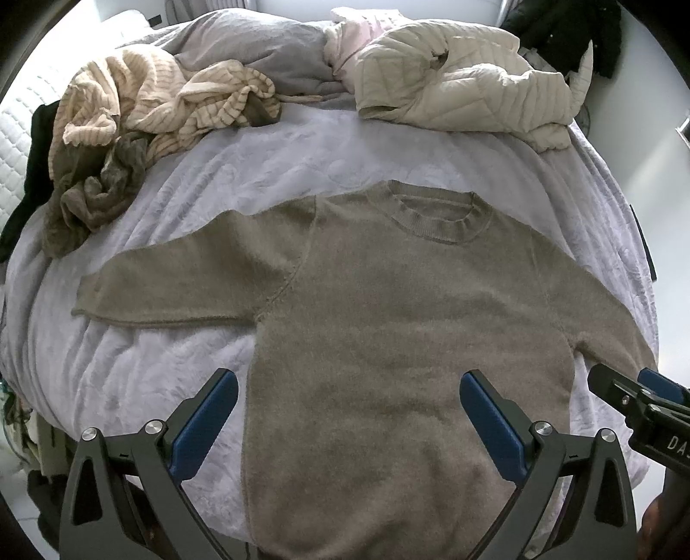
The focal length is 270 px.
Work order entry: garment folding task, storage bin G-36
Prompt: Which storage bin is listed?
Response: The storage bin listed is G-36.

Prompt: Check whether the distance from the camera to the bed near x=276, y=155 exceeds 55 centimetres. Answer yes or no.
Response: no

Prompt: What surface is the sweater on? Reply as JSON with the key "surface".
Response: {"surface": "bed"}

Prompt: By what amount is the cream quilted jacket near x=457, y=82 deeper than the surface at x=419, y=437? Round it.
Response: 8 centimetres

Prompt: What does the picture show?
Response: A brown sweater is spread out on a bed with a pale purple-grey cover, with other clothes and bedding piled at the far side and gripper jaws in the foreground.

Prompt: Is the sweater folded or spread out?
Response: The sweater is spread out flat.

